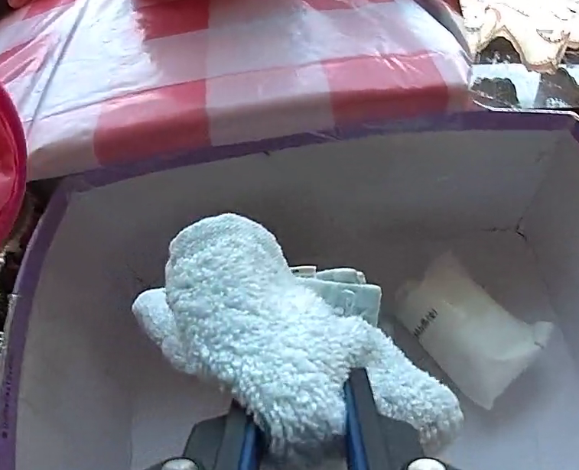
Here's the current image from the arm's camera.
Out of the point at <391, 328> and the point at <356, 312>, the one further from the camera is the point at <391, 328>.
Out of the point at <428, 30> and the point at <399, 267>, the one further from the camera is the point at <399, 267>.
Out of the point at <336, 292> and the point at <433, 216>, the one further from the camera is the point at <433, 216>.
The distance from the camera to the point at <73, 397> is 21.6 cm.
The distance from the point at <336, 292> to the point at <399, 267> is 18.4 cm.
